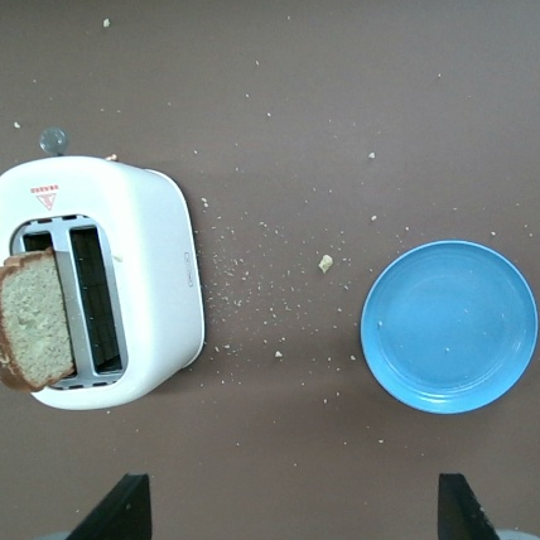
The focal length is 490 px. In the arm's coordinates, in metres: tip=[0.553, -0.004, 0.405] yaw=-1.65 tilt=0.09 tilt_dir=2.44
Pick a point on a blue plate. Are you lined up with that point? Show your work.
Blue plate: at (451, 319)
Where the gripper would land: (337, 295)
Error right in the image ≈ 0.131 m
Error up in the image ≈ -0.028 m
Image right, in the arm's axes = (cos(yaw), sin(yaw)) = (cos(-1.65), sin(-1.65)) = (-0.079, -0.997)
Image up, in the arm's axes = (-sin(yaw), cos(yaw)) = (0.997, -0.079)
Move = error right × image right + error up × image up = 0.131 × (-0.079, -0.997) + (-0.028) × (0.997, -0.079) = (-0.038, -0.128) m
Target = tip + move = (0.553, -0.004) + (-0.038, -0.128) = (0.515, -0.132) m
Length of the move = √((-0.038)² + (-0.128)²) = 0.134 m
Lined up (within 0.02 m)? 0.134 ≥ 0.02, so no
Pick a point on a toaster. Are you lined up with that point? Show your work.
Toaster: at (114, 221)
Where the gripper would land: (337, 295)
Error right in the image ≈ -0.180 m
Error up in the image ≈ 0.090 m
Image right, in the arm's axes = (cos(yaw), sin(yaw)) = (cos(-1.65), sin(-1.65)) = (-0.079, -0.997)
Image up, in the arm's axes = (-sin(yaw), cos(yaw)) = (0.997, -0.079)
Move = error right × image right + error up × image up = -0.180 × (-0.079, -0.997) + 0.090 × (0.997, -0.079) = (0.104, 0.172) m
Target = tip + move = (0.553, -0.004) + (0.104, 0.172) = (0.657, 0.168) m
Length of the move = √(0.104² + 0.172²) = 0.201 m
Lined up (within 0.02 m)? 0.201 ≥ 0.02, so no
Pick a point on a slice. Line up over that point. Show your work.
Slice: at (22, 319)
Where the gripper would land: (337, 295)
Error right in the image ≈ -0.233 m
Error up in the image ≈ 0.017 m (as if seen from straight overhead; perspective puts the point's pixel below the landing spot)
Image right, in the arm's axes = (cos(yaw), sin(yaw)) = (cos(-1.65), sin(-1.65)) = (-0.079, -0.997)
Image up, in the arm's axes = (-sin(yaw), cos(yaw)) = (0.997, -0.079)
Move = error right × image right + error up × image up = -0.233 × (-0.079, -0.997) + 0.017 × (0.997, -0.079) = (0.035, 0.231) m
Target = tip + move = (0.553, -0.004) + (0.035, 0.231) = (0.588, 0.227) m
Length of the move = √(0.035² + 0.231²) = 0.234 m
Already lined up (within 0.02 m)? 0.234 ≥ 0.02, so no
